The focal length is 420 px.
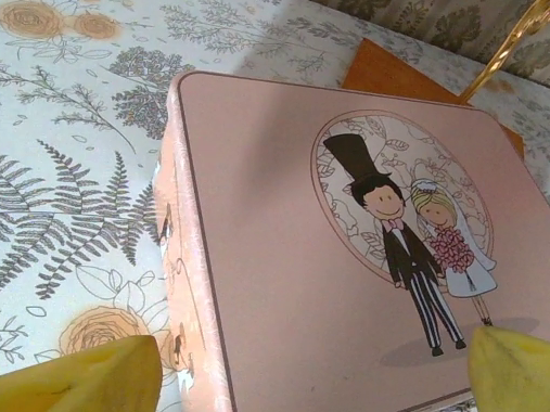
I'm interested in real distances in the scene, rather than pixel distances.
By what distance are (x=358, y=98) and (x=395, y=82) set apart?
17.8 centimetres

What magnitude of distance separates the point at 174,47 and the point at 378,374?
0.29 m

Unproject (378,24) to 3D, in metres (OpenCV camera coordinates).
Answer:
(0.129, -0.227, 0.515)

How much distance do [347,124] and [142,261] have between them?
0.14m

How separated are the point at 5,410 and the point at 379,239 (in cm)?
16.1

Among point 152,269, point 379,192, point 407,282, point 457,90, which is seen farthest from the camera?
point 457,90

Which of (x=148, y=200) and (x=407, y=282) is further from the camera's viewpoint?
(x=148, y=200)

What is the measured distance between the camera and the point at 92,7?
0.34m

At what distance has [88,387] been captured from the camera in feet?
0.23

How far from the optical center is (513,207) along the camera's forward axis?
0.26 metres

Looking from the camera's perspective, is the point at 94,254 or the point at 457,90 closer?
the point at 94,254

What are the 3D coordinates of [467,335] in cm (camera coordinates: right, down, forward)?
(8.9, 6.0, 19.0)

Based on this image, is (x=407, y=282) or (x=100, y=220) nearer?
(x=407, y=282)

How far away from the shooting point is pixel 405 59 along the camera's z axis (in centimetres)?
48.1

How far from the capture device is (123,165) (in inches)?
10.73

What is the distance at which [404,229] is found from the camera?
21.1 cm

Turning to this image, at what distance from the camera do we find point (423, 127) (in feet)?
0.87

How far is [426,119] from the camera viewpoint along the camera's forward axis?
0.27m

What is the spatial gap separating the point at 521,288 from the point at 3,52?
1.146ft

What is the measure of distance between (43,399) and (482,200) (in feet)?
0.79

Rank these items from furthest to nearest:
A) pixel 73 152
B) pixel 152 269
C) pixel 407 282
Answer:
pixel 73 152
pixel 152 269
pixel 407 282

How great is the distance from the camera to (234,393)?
5.64 inches

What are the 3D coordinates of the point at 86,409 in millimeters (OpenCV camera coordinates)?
(-30, 32, 69)
